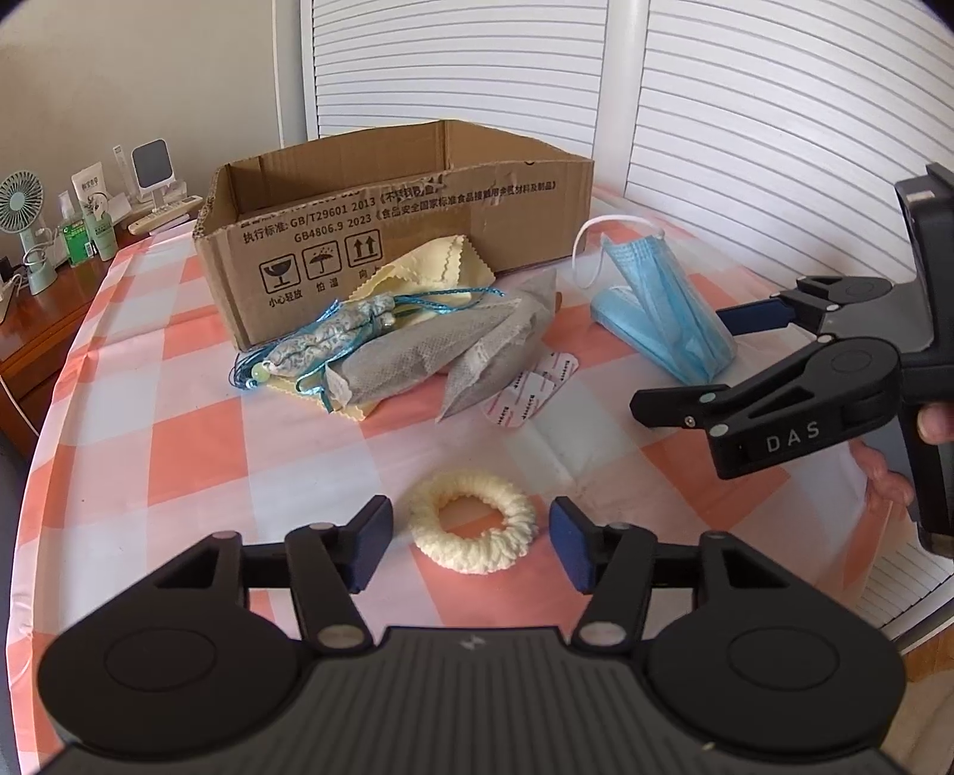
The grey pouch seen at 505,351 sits 180 mm from the camera.
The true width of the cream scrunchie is 44 mm.
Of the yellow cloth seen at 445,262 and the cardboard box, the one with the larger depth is the yellow cloth.
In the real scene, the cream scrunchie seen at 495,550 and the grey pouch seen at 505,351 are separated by 79 mm, point to point.
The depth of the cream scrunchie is 143 mm.
